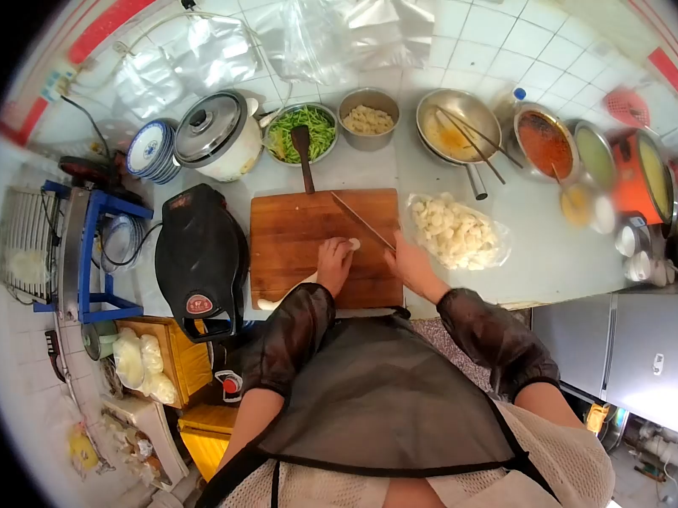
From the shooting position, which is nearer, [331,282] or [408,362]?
[408,362]

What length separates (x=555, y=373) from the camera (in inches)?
9.54

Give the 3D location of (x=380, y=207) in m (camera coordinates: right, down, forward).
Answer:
(0.102, -0.115, 0.634)

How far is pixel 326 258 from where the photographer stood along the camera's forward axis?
0.56 m

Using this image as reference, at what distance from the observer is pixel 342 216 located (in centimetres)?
64.0

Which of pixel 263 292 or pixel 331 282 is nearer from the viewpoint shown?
pixel 331 282

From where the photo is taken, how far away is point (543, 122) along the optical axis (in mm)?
538

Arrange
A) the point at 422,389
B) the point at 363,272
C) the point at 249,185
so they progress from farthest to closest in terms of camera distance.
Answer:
the point at 249,185 → the point at 363,272 → the point at 422,389

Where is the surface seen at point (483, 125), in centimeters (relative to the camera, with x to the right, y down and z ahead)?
(38.1, -35.6, 56.5)

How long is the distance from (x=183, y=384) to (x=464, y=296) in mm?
974

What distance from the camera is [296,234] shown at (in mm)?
654

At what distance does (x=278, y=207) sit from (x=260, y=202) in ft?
0.19

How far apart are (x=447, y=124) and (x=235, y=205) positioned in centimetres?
64.6

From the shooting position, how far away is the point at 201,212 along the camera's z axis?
0.58 metres

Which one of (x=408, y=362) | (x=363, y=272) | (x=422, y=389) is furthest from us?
(x=363, y=272)

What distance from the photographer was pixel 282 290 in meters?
0.65

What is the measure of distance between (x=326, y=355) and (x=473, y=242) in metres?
0.47

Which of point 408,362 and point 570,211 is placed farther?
point 570,211

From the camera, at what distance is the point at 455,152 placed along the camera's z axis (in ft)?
2.02

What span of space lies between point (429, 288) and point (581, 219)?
0.67 m

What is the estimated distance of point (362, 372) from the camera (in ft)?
1.04

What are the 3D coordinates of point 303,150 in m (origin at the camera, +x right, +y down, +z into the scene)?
(-0.096, -0.268, 0.636)

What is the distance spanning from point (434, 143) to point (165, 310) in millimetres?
957
